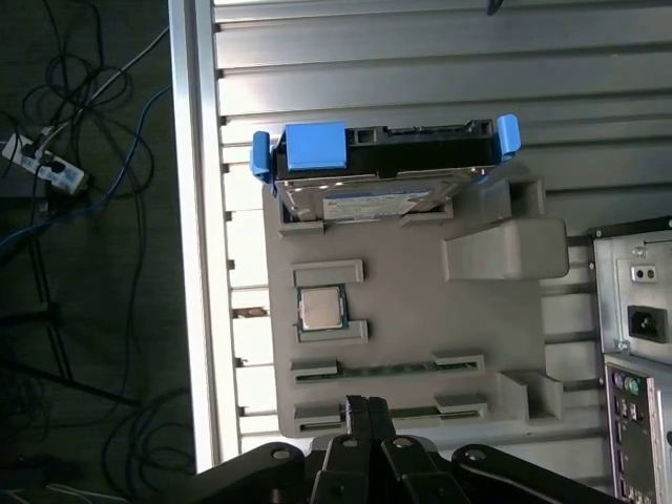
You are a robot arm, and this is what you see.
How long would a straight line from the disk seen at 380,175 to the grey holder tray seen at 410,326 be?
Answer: 17.5 centimetres
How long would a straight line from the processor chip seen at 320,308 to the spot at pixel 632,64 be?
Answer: 33.2 centimetres
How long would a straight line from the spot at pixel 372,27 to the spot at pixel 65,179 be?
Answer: 110.7 centimetres
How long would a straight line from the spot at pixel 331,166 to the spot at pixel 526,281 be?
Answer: 22.7 centimetres
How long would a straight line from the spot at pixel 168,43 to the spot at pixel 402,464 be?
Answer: 135.3 centimetres
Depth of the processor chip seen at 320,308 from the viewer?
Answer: 32.1 centimetres
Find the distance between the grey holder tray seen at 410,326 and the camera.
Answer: 33.0 centimetres
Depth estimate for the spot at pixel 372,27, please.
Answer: 34.5 centimetres
